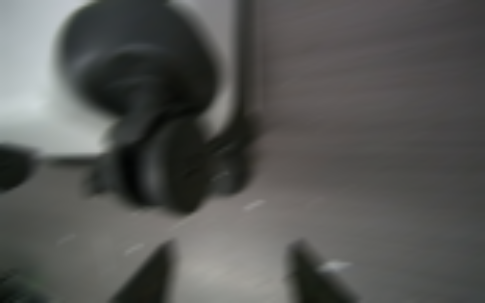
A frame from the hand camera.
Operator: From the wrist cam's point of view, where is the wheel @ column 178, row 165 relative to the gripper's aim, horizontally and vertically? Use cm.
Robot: 3 left; 4 up
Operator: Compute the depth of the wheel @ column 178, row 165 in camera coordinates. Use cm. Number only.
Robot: 9
